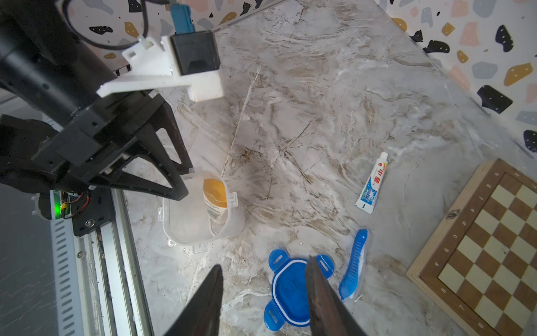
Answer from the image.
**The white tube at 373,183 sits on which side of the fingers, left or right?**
right

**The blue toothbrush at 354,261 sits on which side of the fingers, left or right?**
right

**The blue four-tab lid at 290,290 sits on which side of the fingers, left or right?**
right

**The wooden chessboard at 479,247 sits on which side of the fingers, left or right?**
right

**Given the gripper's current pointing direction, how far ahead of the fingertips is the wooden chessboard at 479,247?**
13.6 centimetres

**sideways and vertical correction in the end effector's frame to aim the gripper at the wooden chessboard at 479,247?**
right by 31.0 centimetres / down by 13.2 centimetres

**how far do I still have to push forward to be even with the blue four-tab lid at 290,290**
12.2 centimetres

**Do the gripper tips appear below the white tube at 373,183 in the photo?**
yes

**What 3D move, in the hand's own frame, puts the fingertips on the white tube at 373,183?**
right by 18.9 centimetres / down by 8.4 centimetres / forward by 22.3 centimetres

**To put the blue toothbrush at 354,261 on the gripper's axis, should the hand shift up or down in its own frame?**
down

